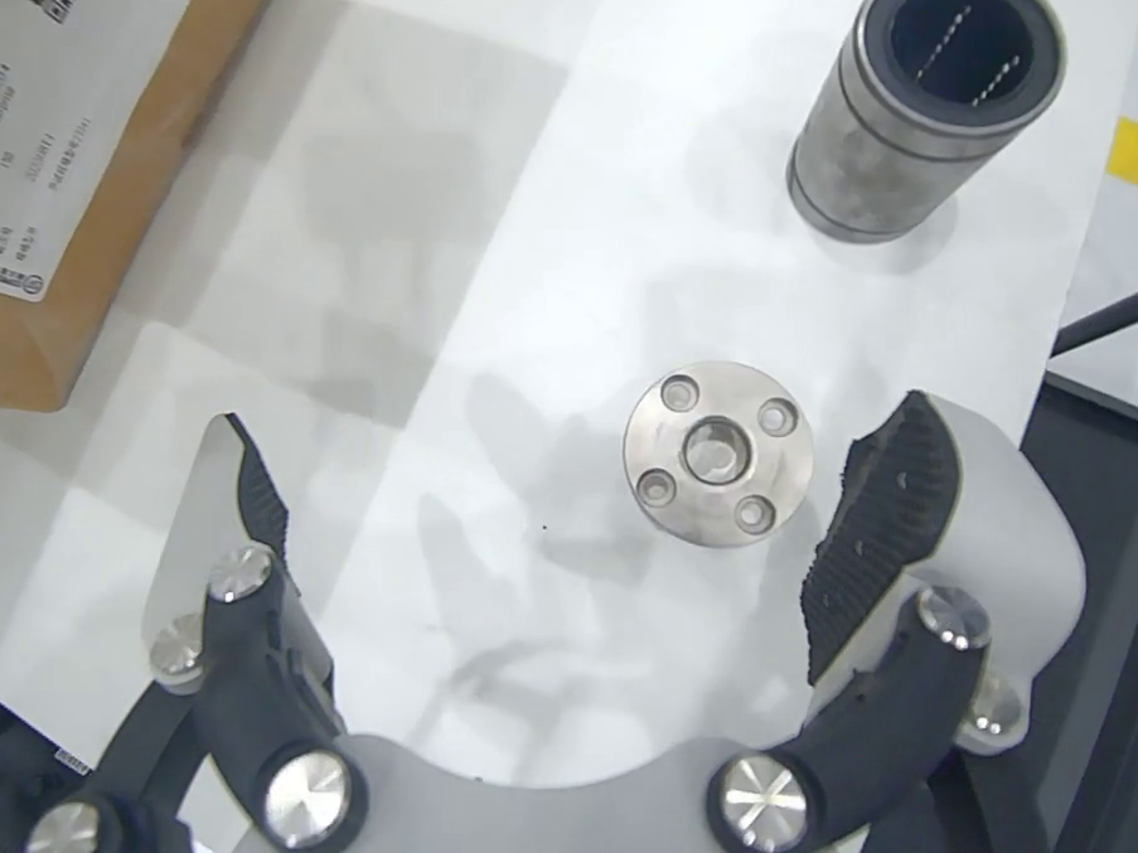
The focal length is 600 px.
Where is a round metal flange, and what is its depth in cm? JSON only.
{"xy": [715, 445], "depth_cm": 19.6}
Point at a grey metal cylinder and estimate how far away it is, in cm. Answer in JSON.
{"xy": [950, 57], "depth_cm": 16.1}
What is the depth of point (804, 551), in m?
0.196
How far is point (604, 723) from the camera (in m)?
0.195
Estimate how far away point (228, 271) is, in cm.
23.6
